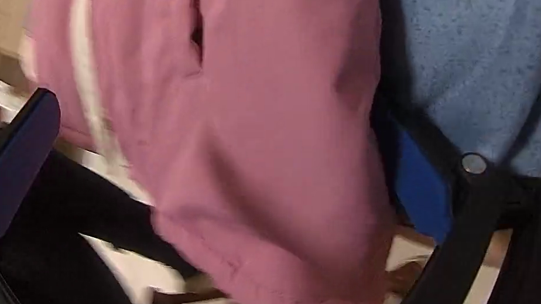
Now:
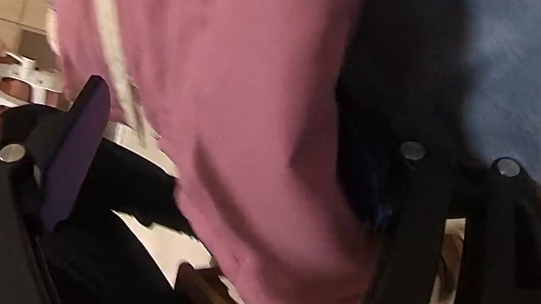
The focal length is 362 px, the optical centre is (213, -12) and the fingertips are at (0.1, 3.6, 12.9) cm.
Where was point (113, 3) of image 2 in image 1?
[89, 39]
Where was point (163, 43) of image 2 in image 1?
[137, 82]
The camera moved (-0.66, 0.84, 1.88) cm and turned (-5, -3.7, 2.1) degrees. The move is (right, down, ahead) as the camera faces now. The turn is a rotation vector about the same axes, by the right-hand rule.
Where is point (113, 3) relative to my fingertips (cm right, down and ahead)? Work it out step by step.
Match in image 1: (89, 39)
Lens distortion: small
With the camera's turn undone = (89, 39) rotated by (5, 3.7, -2.1) degrees = (117, 10)
Parallax in y = 10 − 3 = 7 px, too small to triangulate
Depth by eye ≈ 30.1 cm
Right of the camera ≈ -8.5 cm
Down from the camera ≈ 1.3 cm
From the fingertips = (right, down, depth) − fingertips = (-8.5, 1.3, 30.1) − (0.1, 3.6, 12.9) = (-8.6, -2.3, 17.2) cm
If I closed now, would that point be between the fingertips? no
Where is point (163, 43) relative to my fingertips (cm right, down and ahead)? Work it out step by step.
Match in image 1: (137, 82)
Lens distortion: small
With the camera's turn undone = (137, 82) rotated by (5, 3.7, -2.1) degrees = (165, 50)
Parallax in y = 50 − 43 = 7 px, too small to triangulate
Depth by eye ≈ 19.0 cm
Right of the camera = (x − centre x) × depth ÷ focal length = (163 − 213) × 19.0 ÷ 362 = -2.6 cm
Down from the camera = (y − centre y) × depth ÷ focal length = (43 − (-12)) × 19.0 ÷ 362 = 2.9 cm
From the fingertips = (right, down, depth) − fingertips = (-2.6, 2.9, 19.0) − (0.1, 3.6, 12.9) = (-2.7, -0.7, 6.1) cm
If I closed now, would that point be between the fingertips? no
